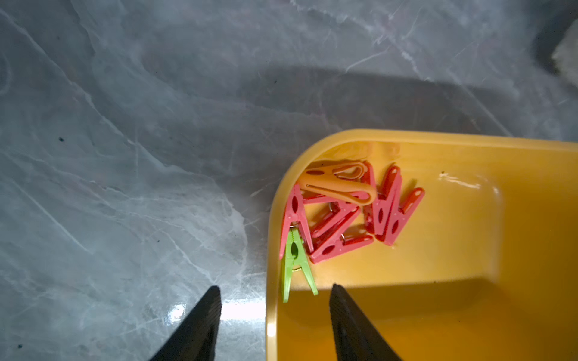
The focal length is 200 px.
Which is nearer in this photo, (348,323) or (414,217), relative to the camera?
(348,323)

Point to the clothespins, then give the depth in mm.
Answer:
(328, 246), 165 mm

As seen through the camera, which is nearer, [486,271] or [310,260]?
[310,260]

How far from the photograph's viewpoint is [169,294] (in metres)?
0.156

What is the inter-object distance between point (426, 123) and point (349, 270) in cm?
14.3

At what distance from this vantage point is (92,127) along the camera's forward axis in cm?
14.2

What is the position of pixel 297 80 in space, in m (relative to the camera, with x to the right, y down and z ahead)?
(0.014, -0.077, 0.164)

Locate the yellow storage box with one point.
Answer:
(407, 137)

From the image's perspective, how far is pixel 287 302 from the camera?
0.167 metres

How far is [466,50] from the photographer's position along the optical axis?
0.189 m

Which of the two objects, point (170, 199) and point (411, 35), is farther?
point (411, 35)

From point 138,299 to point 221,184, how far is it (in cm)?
10.2

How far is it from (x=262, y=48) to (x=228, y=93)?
0.043 meters

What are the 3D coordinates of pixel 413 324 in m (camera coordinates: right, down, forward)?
(0.120, 0.120, 0.181)

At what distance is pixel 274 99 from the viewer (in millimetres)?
161

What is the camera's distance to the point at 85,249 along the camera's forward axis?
14.5 cm

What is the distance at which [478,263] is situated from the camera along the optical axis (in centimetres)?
19.6

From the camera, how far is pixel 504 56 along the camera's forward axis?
0.643 feet

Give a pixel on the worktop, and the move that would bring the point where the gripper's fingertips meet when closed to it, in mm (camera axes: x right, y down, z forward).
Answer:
[125, 125], offset (-111, -88, 50)

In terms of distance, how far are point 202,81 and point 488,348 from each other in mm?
300
